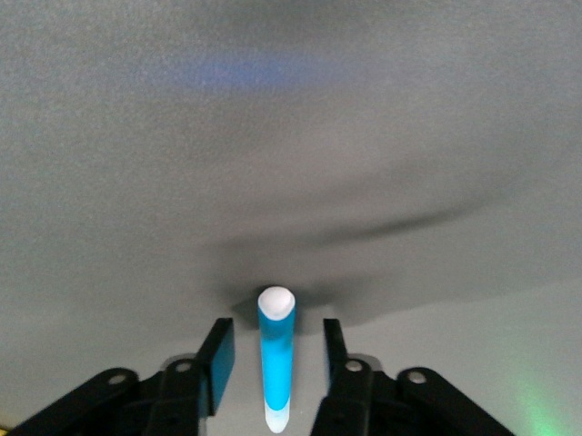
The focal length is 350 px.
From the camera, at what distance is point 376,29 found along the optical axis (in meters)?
0.084

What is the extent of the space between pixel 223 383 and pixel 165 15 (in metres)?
0.130

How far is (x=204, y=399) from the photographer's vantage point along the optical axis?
0.362 feet

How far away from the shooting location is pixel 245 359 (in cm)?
18.2

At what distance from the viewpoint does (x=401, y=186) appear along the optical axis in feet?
0.377

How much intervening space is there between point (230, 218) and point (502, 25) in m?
0.093

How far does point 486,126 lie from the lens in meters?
0.102

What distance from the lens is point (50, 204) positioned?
0.113 metres

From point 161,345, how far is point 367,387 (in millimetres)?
111

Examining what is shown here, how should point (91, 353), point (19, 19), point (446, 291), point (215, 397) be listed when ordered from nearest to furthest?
point (19, 19) → point (215, 397) → point (446, 291) → point (91, 353)

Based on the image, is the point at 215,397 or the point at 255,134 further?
the point at 215,397

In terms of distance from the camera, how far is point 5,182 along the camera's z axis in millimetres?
107

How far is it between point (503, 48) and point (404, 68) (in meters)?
0.025

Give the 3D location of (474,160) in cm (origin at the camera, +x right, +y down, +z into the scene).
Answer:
(5.7, -1.8, 10.9)

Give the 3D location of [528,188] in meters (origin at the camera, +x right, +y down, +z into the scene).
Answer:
(0.079, -0.010, 0.118)

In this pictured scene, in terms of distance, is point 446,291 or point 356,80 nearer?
point 356,80

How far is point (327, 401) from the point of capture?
0.092 meters
